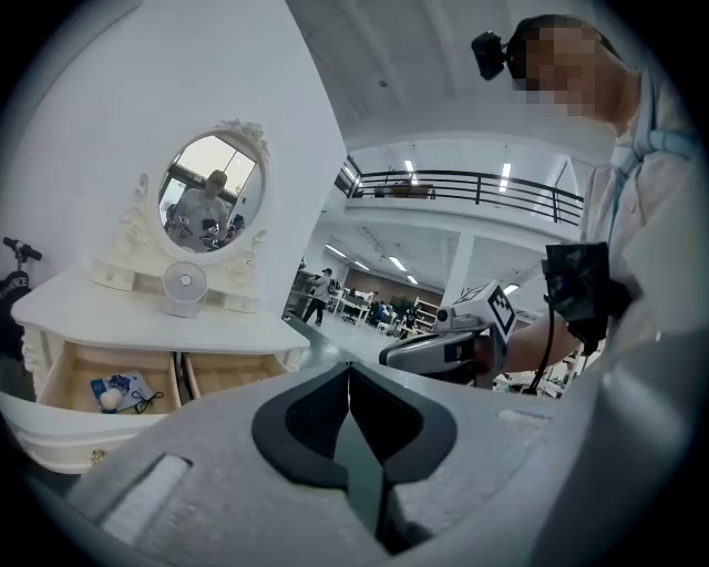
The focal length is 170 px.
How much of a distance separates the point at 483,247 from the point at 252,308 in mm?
3254

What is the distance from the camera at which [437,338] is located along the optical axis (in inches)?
6.63

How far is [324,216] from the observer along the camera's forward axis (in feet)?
12.211

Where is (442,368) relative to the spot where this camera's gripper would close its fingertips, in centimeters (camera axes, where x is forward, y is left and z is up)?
(3.2, -8.1, -3.2)

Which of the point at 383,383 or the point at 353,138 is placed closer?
the point at 383,383

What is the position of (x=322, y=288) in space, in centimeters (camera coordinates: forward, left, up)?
(421.3, 74.8, -16.4)

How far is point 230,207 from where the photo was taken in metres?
0.667

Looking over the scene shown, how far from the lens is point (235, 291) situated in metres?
0.667

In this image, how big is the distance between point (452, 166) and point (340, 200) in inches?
118.74

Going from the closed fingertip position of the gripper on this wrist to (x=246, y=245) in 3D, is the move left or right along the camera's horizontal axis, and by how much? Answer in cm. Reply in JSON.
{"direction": "left", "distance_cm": 53.8}

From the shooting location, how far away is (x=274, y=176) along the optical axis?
2.466 ft

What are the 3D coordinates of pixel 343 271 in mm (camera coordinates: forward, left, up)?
(5083, 254, 313)

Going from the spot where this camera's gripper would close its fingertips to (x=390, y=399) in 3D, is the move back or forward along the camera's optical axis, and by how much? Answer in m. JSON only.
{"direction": "back", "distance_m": 0.043}

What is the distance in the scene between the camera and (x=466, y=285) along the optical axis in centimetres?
211.3

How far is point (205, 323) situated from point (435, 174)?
410.1 centimetres

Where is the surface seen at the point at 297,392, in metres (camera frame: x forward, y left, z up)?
(0.066, 0.025, -0.051)

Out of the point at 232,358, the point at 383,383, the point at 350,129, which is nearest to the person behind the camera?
the point at 383,383

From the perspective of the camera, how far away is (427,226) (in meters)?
2.567

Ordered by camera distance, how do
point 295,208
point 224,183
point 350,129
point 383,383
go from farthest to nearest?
point 350,129 → point 295,208 → point 224,183 → point 383,383

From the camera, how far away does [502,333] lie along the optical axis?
147 millimetres

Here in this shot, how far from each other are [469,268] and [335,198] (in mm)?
2766

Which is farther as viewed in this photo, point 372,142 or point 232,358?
point 372,142

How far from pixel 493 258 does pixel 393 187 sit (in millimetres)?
2480

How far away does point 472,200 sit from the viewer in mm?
2428

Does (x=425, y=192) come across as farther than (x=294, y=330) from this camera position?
Yes

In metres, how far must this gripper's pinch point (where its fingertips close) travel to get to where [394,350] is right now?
0.055

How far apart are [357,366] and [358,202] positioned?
3693 millimetres
